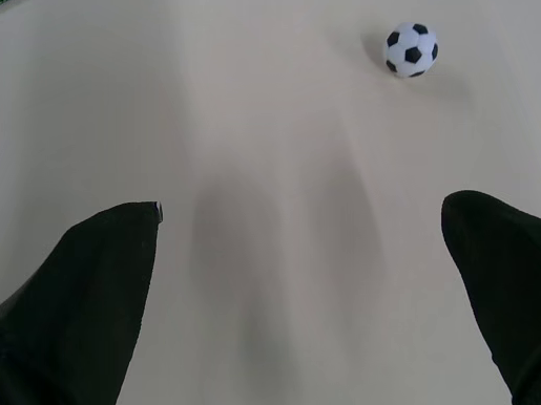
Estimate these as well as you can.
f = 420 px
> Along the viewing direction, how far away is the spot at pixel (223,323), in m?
0.121
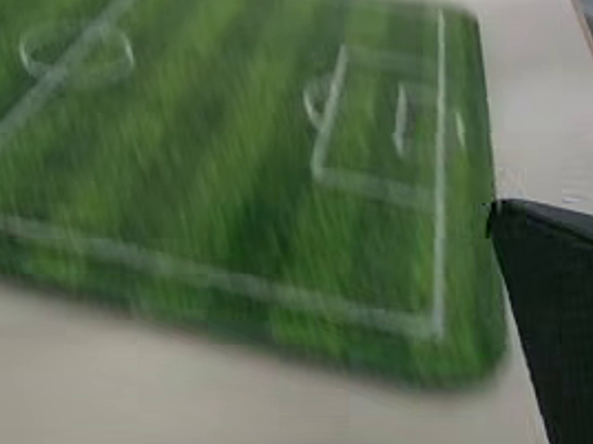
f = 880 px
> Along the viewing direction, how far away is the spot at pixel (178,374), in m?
0.156
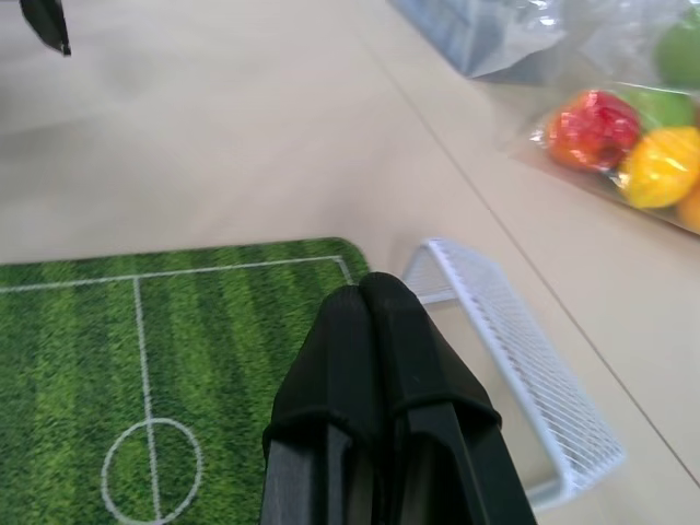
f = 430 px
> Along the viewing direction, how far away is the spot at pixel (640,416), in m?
0.233
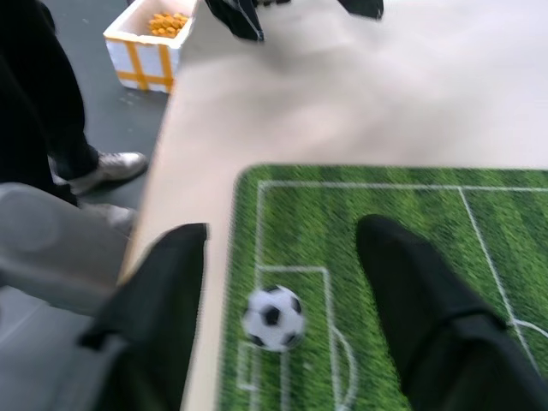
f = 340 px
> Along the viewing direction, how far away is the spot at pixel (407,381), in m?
0.072
